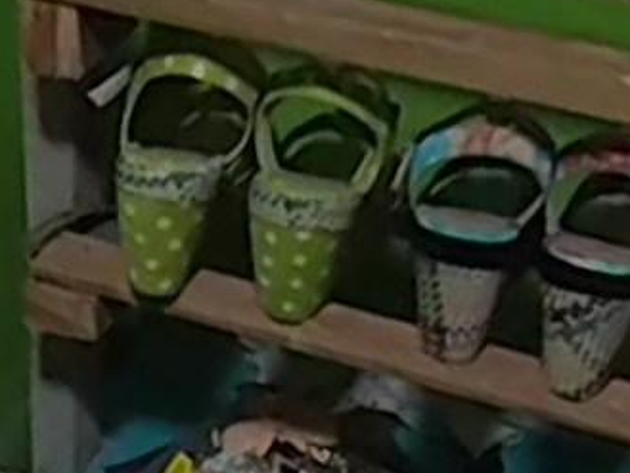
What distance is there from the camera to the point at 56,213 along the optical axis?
0.982 m

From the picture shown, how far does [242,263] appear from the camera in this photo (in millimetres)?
911

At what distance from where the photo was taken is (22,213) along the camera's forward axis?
0.995 metres

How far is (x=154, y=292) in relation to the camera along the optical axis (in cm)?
87.7

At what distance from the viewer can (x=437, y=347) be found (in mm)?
843

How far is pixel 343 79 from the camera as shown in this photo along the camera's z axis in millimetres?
857

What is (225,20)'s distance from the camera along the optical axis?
801 millimetres

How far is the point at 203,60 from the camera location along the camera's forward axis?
0.828m

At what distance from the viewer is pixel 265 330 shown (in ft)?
2.876
